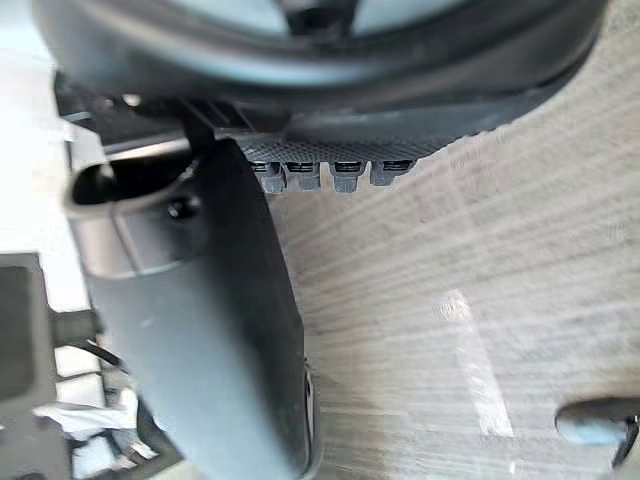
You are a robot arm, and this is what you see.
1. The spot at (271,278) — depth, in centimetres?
approximately 6.3 centimetres
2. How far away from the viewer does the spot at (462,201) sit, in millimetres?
approximately 572 millimetres
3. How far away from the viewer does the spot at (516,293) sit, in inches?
approximately 20.7 inches
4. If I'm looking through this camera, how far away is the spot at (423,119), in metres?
approximately 0.062 metres
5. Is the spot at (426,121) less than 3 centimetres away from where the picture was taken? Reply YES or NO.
NO
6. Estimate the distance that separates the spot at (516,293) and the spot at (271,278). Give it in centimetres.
approximately 58.3 centimetres
